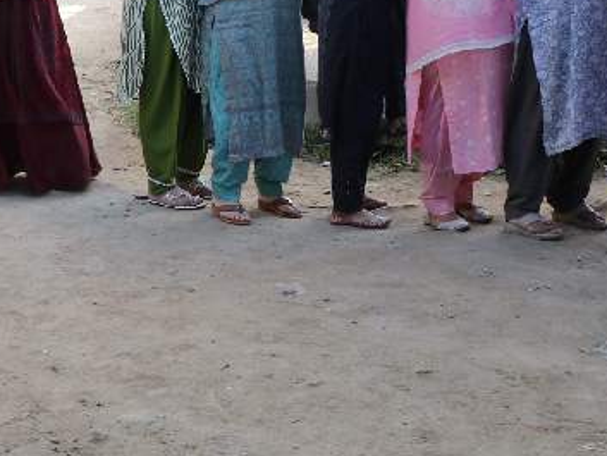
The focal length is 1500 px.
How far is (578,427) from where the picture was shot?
12.8ft

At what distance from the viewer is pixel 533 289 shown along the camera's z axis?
5090 mm

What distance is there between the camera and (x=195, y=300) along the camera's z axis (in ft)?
16.4

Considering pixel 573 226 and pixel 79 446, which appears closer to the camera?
pixel 79 446

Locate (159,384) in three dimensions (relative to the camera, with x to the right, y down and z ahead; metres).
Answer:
(-0.40, 0.43, 4.22)

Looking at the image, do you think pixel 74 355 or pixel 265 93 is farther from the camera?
pixel 265 93

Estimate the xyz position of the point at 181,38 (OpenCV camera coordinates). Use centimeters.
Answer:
(-49, -75, 595)

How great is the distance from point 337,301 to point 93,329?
0.81 meters

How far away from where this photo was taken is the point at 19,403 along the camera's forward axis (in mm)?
4100

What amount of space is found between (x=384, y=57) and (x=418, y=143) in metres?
0.38

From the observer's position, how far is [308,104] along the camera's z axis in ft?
25.2

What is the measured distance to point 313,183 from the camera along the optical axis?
22.5 ft

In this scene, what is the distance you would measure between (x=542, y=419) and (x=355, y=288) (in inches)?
49.8

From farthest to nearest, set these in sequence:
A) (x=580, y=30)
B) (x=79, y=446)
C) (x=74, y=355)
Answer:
(x=580, y=30), (x=74, y=355), (x=79, y=446)

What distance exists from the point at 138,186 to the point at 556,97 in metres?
2.02

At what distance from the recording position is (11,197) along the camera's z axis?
6.37m

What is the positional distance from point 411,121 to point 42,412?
90.7 inches

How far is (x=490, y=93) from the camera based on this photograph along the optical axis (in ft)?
18.6

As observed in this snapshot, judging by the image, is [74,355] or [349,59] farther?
[349,59]

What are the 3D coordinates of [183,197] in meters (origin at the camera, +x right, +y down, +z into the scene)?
(-0.50, -0.13, 6.18)

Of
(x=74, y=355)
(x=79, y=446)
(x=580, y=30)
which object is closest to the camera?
(x=79, y=446)

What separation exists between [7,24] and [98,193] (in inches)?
32.2

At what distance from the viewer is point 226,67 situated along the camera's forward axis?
5816 mm
